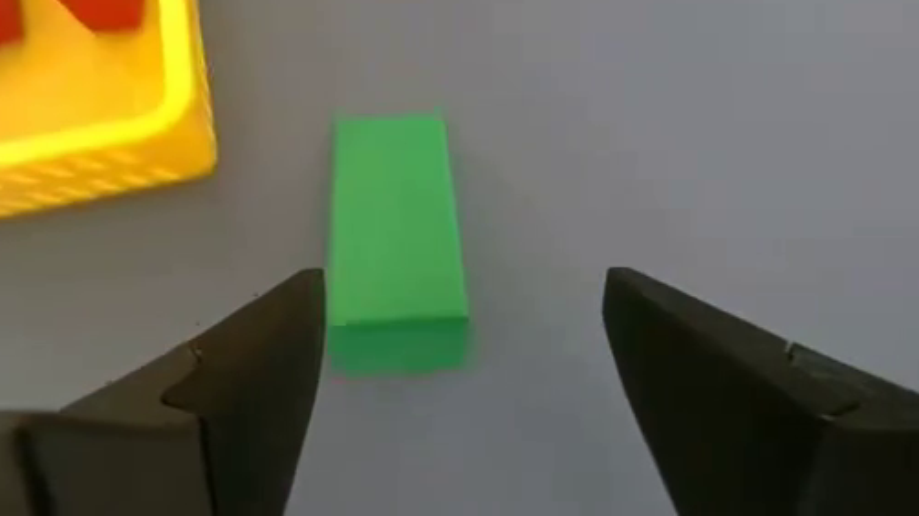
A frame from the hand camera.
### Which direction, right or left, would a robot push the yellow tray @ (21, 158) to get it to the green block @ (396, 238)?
right

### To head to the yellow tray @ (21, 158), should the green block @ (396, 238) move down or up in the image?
up

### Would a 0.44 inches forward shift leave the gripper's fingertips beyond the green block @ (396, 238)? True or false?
False.

